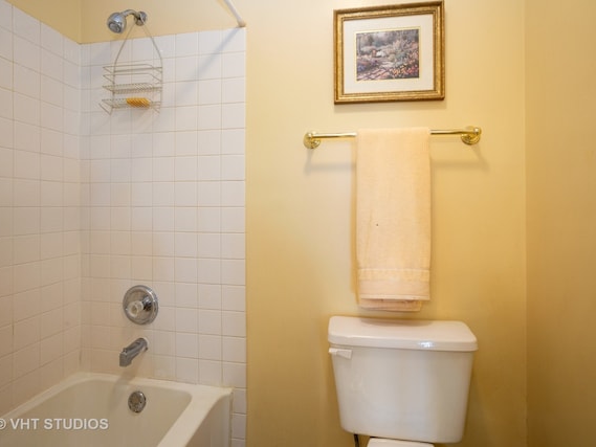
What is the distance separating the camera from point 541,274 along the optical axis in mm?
911

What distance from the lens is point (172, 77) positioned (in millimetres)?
1160

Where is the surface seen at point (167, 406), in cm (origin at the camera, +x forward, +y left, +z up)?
(114, 53, -75)

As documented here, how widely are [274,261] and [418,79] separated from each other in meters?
0.85

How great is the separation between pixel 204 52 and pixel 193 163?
450mm

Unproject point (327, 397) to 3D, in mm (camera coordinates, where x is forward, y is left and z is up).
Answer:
(1081, -112, -668)

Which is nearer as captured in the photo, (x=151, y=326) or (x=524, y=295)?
(x=524, y=295)

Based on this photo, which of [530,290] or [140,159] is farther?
[140,159]

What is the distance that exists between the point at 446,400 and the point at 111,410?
4.28ft

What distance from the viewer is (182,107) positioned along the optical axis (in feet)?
3.78

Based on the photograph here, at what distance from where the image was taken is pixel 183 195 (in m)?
1.16

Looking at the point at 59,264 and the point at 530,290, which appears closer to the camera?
the point at 530,290

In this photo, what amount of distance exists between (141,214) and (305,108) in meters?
0.81

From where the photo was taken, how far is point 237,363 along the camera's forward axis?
1131 millimetres

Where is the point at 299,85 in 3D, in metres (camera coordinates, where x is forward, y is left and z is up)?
(1.08, 0.00, 0.53)

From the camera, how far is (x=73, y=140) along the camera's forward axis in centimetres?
121

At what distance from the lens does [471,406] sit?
3.34 feet

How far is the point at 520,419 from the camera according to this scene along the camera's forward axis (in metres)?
0.99

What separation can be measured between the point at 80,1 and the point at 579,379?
2.24 metres

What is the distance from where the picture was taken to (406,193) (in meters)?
0.94

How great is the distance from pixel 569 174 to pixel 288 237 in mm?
864
